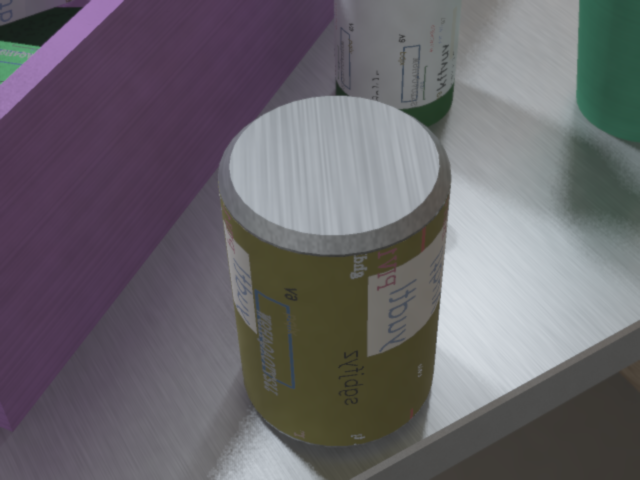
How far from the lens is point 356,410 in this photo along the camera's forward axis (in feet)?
1.180

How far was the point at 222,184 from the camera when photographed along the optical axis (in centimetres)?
32.3

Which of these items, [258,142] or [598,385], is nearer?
[258,142]

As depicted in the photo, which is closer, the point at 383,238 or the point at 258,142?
the point at 383,238

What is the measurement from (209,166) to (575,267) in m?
0.172

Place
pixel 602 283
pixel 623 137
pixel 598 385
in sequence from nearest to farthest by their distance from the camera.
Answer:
pixel 602 283 → pixel 623 137 → pixel 598 385

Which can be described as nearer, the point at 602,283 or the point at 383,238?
the point at 383,238

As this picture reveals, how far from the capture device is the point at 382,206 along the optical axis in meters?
0.310

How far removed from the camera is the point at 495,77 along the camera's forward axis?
1.750 ft

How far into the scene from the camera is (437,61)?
0.481 metres

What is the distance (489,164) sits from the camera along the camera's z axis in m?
0.487

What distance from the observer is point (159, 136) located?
428mm

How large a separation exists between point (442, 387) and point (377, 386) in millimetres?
53

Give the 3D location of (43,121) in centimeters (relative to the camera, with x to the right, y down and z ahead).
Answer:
(-9.4, -4.0, 35.0)

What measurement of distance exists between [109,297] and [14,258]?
2.96 inches

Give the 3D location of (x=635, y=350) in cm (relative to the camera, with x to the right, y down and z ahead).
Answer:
(13.2, 4.6, 43.1)

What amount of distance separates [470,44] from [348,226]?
0.279 meters

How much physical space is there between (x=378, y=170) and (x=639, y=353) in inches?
6.97

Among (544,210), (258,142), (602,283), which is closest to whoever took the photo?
(258,142)

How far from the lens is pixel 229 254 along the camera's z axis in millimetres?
338

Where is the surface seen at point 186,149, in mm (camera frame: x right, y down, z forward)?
(-59, -40, 454)

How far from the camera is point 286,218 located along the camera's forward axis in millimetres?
308

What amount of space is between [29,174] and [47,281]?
0.157ft
